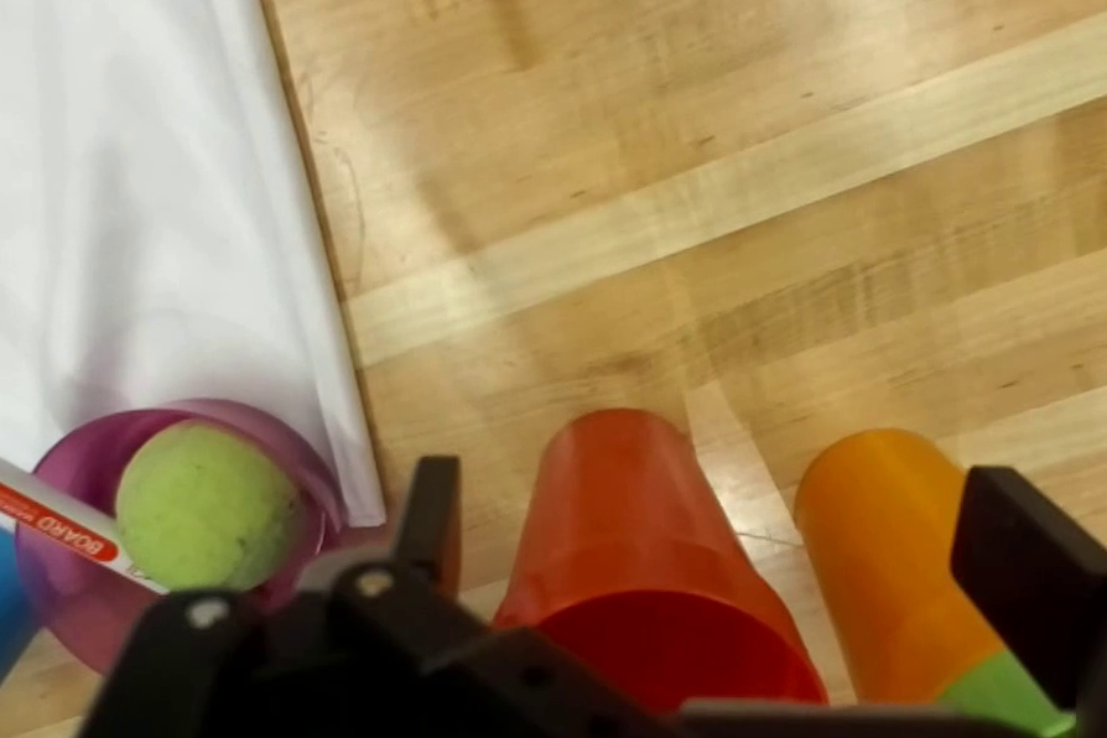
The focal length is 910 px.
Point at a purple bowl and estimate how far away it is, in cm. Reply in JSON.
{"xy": [87, 601], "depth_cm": 34.6}
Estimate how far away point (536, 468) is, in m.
0.359
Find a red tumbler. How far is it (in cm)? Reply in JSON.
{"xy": [638, 586], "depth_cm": 22.2}
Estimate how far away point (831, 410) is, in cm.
34.7
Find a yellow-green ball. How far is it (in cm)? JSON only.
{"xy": [208, 499], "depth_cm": 29.8}
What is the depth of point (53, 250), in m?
0.339
